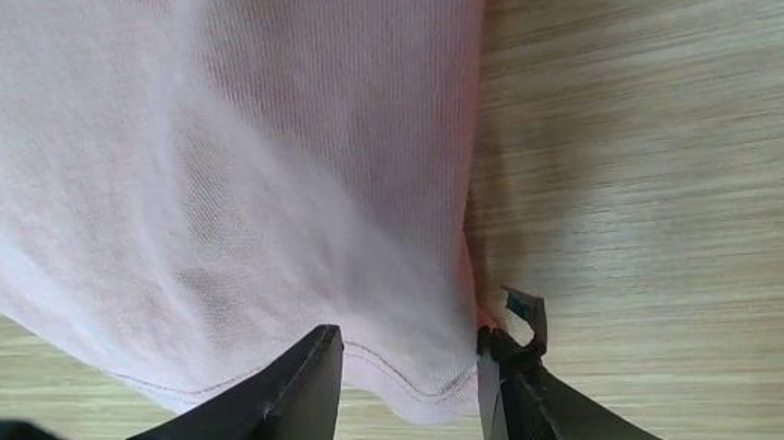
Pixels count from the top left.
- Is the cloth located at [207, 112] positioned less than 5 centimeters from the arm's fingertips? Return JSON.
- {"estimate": false}
